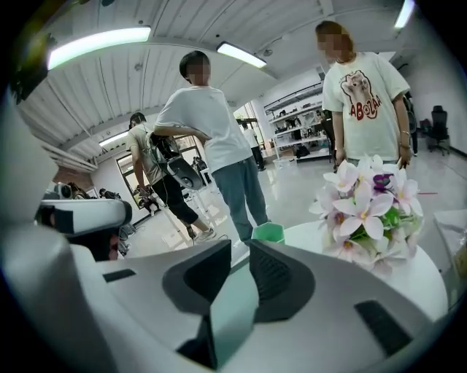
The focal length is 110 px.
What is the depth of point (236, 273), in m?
0.222
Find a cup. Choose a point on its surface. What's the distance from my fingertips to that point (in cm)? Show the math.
Where the fingertips would meet: pixel (229, 237), depth ≈ 10.7 cm
Cup: pixel (269, 232), depth ≈ 21.7 cm
Forward = object depth − fingertip depth = 21.7 − 10.7 = 11.0 cm
Right of the fingertips ≈ 7.8 cm
Down from the fingertips ≈ 4.5 cm
Straight-line distance = √(forward² + right² + down²) = √(11.0² + 7.8² + 4.5²) = 14.2 cm
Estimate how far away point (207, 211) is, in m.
2.188
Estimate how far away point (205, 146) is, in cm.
65.8
